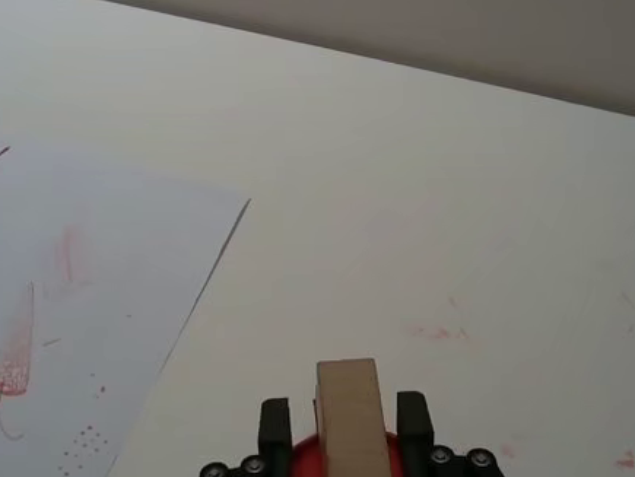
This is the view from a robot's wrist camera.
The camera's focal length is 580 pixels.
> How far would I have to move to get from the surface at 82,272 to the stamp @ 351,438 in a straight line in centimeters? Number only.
15.2
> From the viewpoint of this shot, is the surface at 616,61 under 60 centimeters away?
Yes
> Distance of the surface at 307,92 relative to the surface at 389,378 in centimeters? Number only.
17.4
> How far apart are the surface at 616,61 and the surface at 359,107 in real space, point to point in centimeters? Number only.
14.7
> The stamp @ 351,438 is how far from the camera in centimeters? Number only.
14.6
